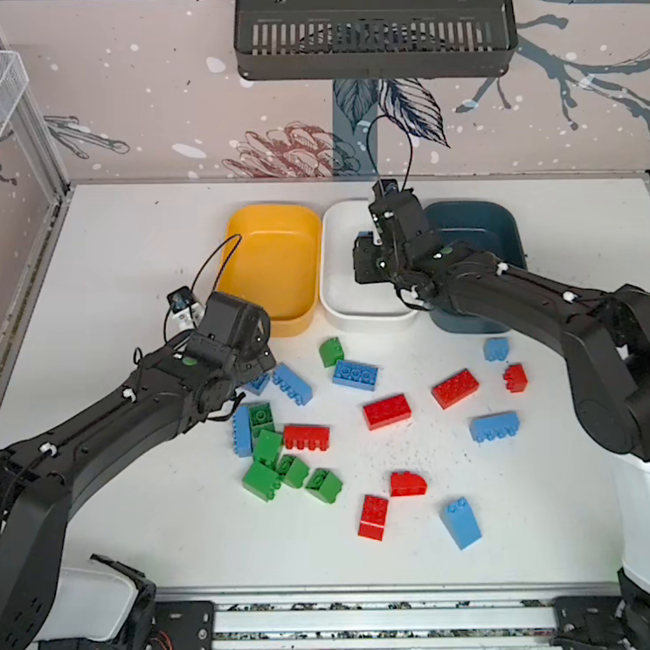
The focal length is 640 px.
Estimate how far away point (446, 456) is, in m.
0.889
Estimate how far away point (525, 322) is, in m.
0.633
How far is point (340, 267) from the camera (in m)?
1.097
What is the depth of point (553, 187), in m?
1.255
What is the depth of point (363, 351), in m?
0.990
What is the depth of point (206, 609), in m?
0.760
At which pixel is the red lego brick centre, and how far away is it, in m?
(515, 375), 0.940 m
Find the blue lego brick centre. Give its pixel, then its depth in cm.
(348, 373), 94.9 cm
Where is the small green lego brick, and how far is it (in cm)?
(331, 350), 97.4 cm
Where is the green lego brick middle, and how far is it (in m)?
(293, 471), 0.852 m
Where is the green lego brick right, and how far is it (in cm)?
(322, 483), 83.9 cm
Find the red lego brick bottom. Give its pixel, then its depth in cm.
(372, 523), 82.2 cm
